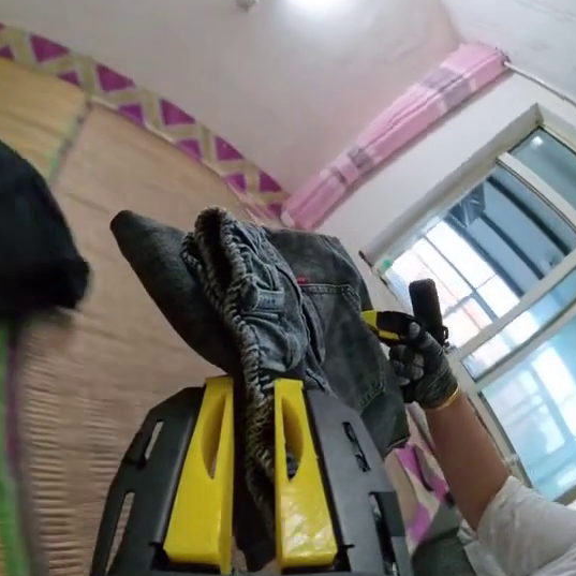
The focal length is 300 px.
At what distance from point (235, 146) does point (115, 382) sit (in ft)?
6.47

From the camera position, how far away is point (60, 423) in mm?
213

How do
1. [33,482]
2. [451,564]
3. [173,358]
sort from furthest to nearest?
1. [451,564]
2. [173,358]
3. [33,482]

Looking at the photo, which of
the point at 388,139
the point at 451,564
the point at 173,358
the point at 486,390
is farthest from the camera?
the point at 388,139

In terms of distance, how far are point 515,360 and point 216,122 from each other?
86.89 inches

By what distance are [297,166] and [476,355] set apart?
5.699 ft

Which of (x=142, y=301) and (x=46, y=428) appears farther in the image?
(x=142, y=301)

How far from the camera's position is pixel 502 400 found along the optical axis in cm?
136.8

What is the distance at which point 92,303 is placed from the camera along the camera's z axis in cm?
36.5

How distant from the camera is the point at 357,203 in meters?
2.11

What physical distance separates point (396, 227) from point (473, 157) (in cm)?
74.1

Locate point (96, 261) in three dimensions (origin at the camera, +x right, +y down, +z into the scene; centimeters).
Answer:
(-30.3, -5.9, 43.4)

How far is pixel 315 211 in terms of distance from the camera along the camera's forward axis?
217.9 centimetres

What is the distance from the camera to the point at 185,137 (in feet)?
5.75

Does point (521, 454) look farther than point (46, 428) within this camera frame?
Yes

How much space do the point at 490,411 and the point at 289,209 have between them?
178.9 cm

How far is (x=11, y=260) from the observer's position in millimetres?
218

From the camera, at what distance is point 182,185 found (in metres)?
1.15

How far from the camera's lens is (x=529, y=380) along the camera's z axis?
1.33m

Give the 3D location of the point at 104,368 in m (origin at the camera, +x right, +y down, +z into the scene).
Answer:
(-0.215, 0.084, 0.305)

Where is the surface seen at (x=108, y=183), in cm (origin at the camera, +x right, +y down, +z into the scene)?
(-43.5, -28.8, 68.2)

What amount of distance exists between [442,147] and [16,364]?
7.728 ft

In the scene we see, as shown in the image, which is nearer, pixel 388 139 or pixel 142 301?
pixel 142 301
